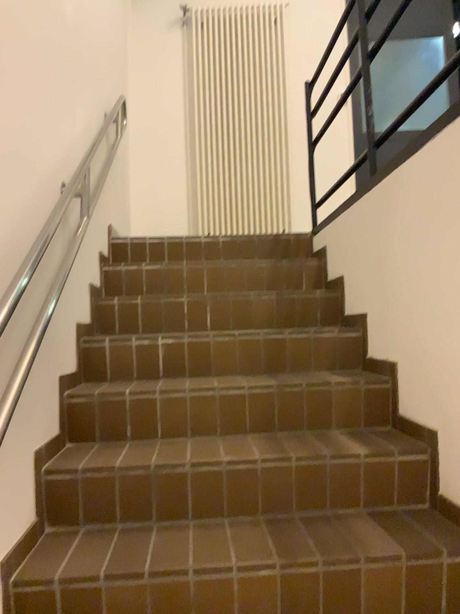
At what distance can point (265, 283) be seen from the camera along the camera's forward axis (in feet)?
8.76

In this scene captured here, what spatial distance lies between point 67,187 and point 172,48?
113 inches

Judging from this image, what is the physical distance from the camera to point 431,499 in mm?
1576

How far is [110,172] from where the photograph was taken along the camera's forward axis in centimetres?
373

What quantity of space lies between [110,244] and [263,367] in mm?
1435

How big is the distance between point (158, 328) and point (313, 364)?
693 mm

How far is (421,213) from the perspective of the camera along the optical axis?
159cm

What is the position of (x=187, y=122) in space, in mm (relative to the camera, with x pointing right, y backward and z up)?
(-348, -4219, 1467)

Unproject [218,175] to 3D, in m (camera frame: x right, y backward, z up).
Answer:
(-0.09, -4.15, 1.02)

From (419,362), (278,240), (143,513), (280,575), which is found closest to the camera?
(280,575)

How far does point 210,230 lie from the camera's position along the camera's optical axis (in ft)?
13.5

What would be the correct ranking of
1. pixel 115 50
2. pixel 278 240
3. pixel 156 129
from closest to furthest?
pixel 278 240
pixel 115 50
pixel 156 129

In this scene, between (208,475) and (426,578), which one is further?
(208,475)

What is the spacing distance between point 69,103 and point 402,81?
11.4 ft

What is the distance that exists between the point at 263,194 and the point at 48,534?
3.16m

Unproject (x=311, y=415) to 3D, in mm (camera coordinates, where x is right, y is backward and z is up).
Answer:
(298, -1846, -413)

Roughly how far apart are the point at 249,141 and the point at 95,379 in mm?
2735

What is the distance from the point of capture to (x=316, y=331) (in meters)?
2.21

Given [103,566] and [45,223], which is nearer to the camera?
[103,566]

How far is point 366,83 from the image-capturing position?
2570 millimetres

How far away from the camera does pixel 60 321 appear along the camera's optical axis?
1833mm

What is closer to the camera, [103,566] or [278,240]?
[103,566]

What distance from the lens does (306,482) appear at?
154 centimetres
